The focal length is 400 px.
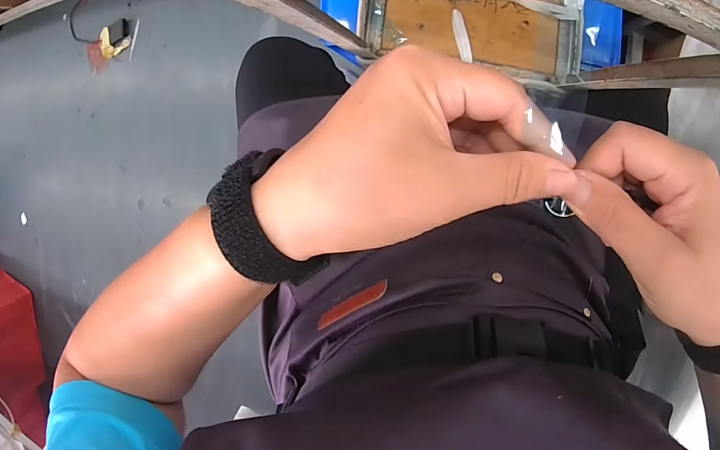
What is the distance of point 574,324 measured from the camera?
10.37 inches

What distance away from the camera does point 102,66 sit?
110.6cm

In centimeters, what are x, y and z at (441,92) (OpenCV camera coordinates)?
(2.9, -4.8, 13.8)

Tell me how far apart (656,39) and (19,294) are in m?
2.52

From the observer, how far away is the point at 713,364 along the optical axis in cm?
13.7

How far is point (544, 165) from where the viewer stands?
0.470 ft

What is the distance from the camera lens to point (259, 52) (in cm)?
49.4

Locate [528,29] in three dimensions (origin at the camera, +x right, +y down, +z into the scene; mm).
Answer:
(255, -308, 532)

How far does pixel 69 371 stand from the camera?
206 millimetres

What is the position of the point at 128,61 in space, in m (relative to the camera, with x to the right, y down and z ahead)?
(-0.764, -0.544, 1.085)

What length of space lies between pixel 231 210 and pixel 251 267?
0.02m

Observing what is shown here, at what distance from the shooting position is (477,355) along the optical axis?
0.769 feet

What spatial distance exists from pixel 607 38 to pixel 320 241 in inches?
25.42

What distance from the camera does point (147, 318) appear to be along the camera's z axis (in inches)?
7.02

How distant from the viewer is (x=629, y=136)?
0.457ft
